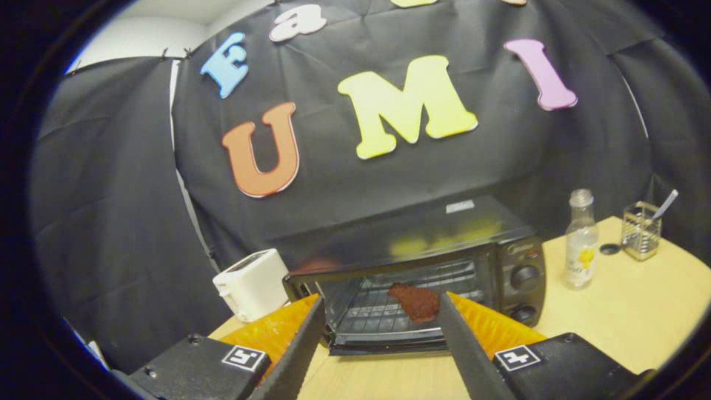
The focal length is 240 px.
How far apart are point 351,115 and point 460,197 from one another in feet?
1.344

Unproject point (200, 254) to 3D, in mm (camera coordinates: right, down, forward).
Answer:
(-591, 224, 732)

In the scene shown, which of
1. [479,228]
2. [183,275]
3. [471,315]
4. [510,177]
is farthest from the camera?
[183,275]

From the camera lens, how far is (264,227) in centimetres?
76.2

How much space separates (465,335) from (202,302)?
2.949 ft

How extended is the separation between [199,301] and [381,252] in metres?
0.763

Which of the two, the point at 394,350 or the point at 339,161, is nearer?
the point at 394,350

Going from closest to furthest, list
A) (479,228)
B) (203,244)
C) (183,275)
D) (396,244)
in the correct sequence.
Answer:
(479,228)
(396,244)
(183,275)
(203,244)

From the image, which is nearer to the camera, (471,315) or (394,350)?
(471,315)

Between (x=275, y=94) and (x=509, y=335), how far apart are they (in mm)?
869

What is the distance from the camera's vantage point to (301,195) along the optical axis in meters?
0.719

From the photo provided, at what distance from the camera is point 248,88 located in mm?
723

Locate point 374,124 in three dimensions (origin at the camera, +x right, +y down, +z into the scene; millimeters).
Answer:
(50, -244, 644)

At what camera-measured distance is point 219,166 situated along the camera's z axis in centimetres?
77.5

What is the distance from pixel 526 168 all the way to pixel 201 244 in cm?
113.0

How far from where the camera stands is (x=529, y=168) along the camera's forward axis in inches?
20.57

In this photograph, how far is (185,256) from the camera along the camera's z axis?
661mm

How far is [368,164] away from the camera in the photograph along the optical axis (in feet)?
2.160

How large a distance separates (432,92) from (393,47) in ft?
0.733

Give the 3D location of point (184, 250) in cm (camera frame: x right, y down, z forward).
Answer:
(-61.9, 19.6, 66.5)

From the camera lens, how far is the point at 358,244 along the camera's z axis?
39.0 centimetres

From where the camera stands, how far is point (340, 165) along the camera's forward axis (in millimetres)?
680

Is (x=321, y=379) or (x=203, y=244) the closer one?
(x=321, y=379)
